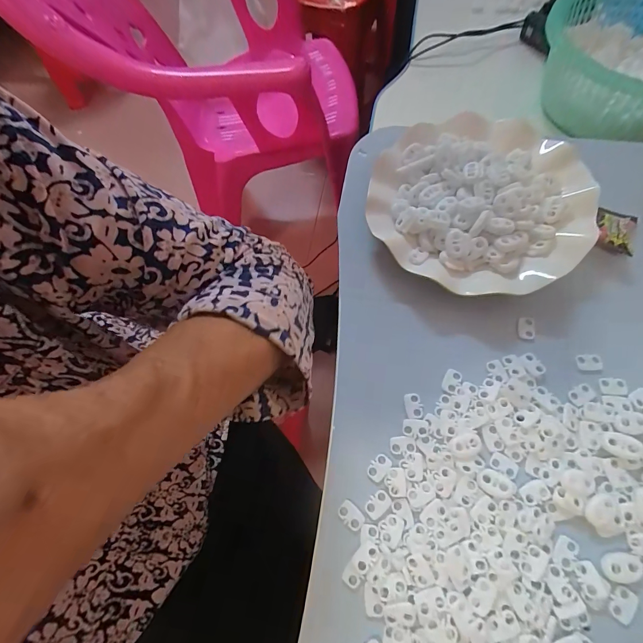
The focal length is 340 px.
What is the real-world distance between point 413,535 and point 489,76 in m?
0.69

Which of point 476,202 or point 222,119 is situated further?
point 222,119

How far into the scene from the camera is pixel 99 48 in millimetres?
523

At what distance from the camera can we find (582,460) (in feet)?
0.76

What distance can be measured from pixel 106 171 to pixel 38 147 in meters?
0.03

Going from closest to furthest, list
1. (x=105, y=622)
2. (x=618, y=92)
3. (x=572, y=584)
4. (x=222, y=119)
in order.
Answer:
(x=572, y=584) < (x=105, y=622) < (x=618, y=92) < (x=222, y=119)

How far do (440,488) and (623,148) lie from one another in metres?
0.35

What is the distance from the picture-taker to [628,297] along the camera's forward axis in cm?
27.4

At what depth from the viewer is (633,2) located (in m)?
0.43

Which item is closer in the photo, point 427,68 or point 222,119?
point 427,68

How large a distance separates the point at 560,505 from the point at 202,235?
28.5 cm

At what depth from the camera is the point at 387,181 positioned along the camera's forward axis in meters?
0.32

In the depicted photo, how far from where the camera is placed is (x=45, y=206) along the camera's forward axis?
14.9 centimetres

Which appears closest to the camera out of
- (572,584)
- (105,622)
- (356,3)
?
(572,584)

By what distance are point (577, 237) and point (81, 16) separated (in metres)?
0.92

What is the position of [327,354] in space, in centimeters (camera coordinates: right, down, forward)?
(1.9, 10.5, 107.8)

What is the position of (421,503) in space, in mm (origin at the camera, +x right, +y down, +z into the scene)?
(67, 122, 227)

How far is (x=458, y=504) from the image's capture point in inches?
8.85

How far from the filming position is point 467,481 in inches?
9.01

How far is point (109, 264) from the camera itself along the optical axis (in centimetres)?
17.2

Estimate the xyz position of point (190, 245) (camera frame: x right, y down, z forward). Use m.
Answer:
(-0.075, -0.044, 0.195)

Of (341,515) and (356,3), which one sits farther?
(356,3)

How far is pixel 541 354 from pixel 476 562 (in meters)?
0.15
